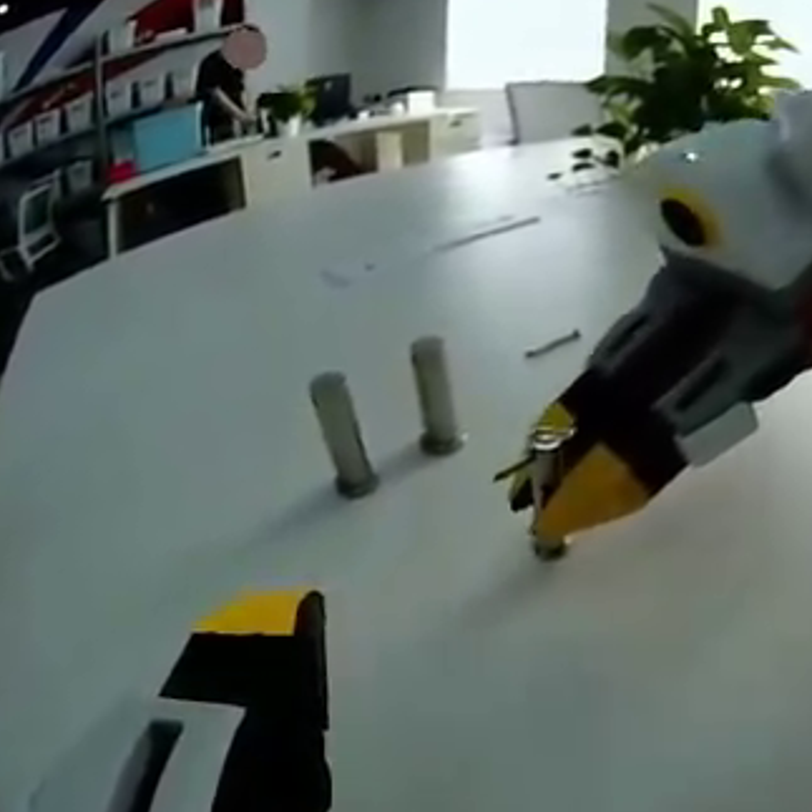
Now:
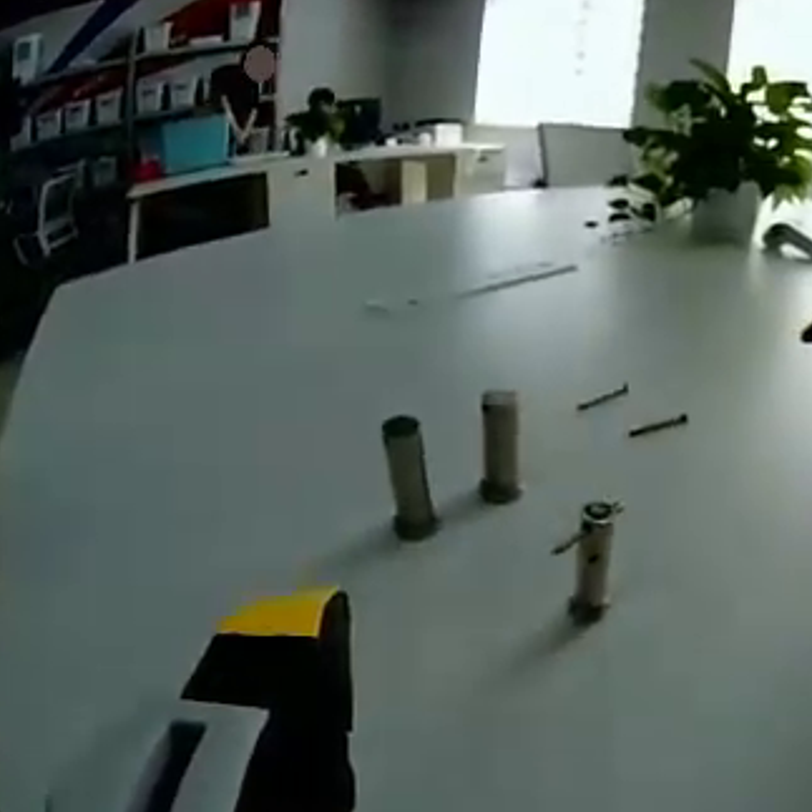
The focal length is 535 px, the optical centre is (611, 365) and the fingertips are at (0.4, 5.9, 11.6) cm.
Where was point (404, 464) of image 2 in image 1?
[335, 422]
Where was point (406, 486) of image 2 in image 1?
[339, 444]
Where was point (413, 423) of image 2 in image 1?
[339, 379]
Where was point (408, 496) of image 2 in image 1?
[343, 454]
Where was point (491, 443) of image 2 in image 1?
[425, 396]
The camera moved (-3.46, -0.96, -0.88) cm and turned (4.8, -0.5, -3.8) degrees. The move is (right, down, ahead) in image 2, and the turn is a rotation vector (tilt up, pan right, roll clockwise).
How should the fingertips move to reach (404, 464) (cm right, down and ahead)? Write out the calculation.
Same point in image 1: (335, 422)
Lens distortion: too large to triangulate
Depth ≈ 24.1 cm
Right of the camera ≈ -10.0 cm
Down from the camera ≈ 4.8 cm
From the fingertips = (right, down, depth) - fingertips = (-10.0, 4.8, 24.1) - (0.4, 5.9, 11.6) = (-10.4, -1.1, 12.5) cm
Between the fingers? no
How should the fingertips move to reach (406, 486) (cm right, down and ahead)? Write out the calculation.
Same point in image 1: (339, 444)
Lens distortion: too large to triangulate
Depth ≈ 24.7 cm
Right of the camera ≈ -10.2 cm
Down from the camera ≈ 6.0 cm
From the fingertips = (right, down, depth) - fingertips = (-10.2, 6.0, 24.7) - (0.4, 5.9, 11.6) = (-10.6, 0.1, 13.1) cm
Between the fingers? no
